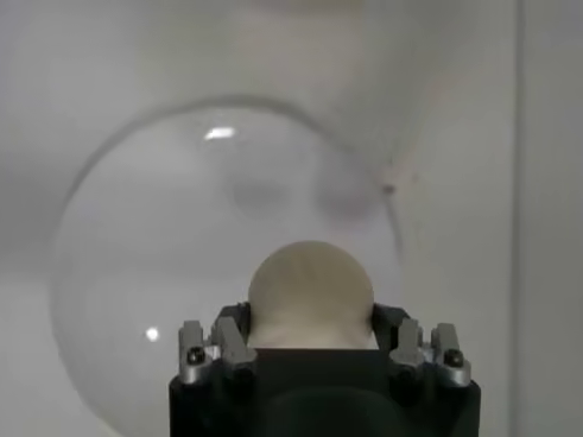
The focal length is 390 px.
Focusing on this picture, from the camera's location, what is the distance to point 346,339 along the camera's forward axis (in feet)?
0.669

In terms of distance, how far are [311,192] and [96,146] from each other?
198 millimetres

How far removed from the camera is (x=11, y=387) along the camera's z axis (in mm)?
325

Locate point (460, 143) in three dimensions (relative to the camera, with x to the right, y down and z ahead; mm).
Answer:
(178, -79, 408)

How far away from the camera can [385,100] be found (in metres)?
0.395

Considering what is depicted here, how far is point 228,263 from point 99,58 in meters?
0.218

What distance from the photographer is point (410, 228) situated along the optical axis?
0.392 m

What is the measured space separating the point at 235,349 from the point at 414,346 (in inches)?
2.92

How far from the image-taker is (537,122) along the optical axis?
423mm

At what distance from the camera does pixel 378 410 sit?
0.129 m

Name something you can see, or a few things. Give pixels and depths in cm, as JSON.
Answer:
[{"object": "plate", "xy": [121, 285], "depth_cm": 33.9}, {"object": "bun", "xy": [311, 297], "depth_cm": 20.8}]

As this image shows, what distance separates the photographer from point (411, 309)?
1.273ft

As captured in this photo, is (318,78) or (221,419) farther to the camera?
(318,78)

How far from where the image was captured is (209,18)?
369 mm

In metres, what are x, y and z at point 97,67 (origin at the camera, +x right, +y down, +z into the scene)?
(-0.174, -0.136, 0.349)

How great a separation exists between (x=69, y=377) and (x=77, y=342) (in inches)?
1.21

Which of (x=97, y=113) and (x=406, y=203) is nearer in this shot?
(x=97, y=113)

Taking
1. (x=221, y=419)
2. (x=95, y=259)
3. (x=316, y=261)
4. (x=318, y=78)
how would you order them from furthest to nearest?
(x=318, y=78) → (x=95, y=259) → (x=316, y=261) → (x=221, y=419)
